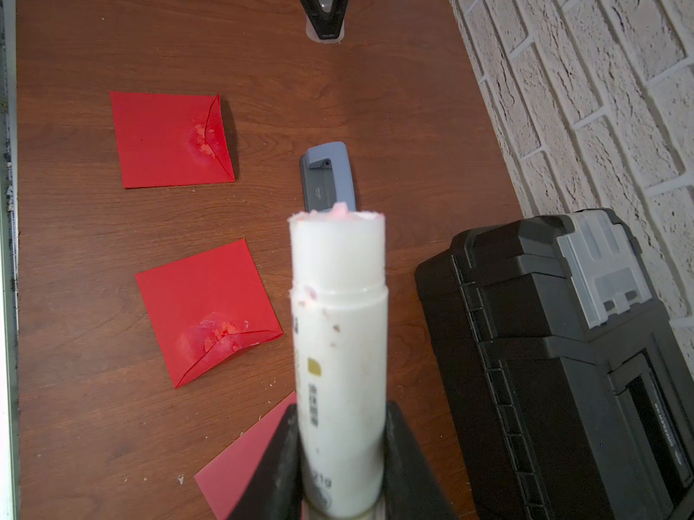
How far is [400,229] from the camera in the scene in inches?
16.89

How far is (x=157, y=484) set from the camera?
0.839 feet

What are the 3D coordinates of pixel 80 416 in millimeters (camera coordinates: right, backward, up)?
(-223, -245, -122)

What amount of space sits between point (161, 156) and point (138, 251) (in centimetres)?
10.2

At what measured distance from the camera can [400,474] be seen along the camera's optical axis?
6.9 centimetres

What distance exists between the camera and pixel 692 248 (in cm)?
38.8

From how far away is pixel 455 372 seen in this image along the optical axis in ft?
1.19

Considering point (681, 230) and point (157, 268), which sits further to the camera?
point (681, 230)

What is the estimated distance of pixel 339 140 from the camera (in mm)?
424

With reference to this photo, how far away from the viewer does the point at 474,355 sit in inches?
12.75

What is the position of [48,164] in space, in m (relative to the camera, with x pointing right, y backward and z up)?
(-0.284, -0.274, 0.085)

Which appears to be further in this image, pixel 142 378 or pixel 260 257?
pixel 260 257

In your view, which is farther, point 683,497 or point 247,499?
point 683,497

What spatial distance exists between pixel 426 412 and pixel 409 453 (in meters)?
0.34

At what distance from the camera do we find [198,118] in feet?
1.12

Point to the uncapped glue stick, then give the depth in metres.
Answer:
(339, 336), 0.064 metres

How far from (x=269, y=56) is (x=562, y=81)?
482 millimetres

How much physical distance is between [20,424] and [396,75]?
0.61 meters
